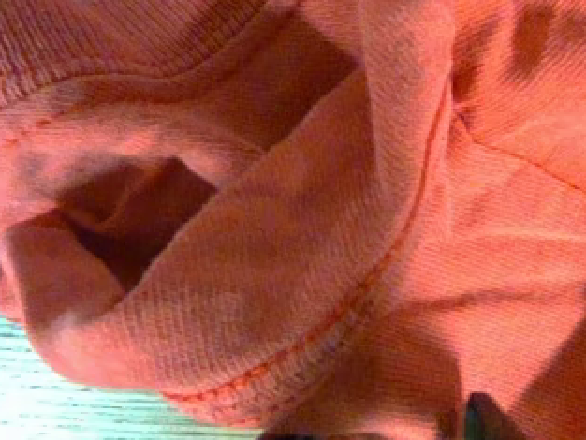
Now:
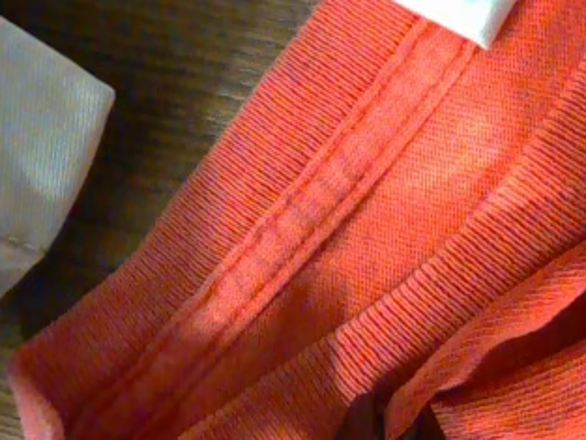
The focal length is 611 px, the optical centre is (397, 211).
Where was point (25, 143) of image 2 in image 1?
out of view
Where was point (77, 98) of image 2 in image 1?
out of view
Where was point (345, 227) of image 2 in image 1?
out of view
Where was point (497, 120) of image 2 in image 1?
out of view
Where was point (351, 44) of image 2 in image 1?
out of view
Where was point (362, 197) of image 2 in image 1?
out of view
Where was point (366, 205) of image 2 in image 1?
out of view
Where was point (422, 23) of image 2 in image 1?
out of view
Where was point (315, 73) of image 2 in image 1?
out of view
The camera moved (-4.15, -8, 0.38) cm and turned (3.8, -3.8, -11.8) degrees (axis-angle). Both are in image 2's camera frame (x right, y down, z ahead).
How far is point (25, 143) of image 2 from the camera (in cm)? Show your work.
In image 1: out of view, so can't triangulate
Estimated depth ≈ 8.0 cm
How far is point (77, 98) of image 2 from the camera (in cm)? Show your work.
In image 1: out of view, so can't triangulate
Estimated depth ≈ 8.1 cm
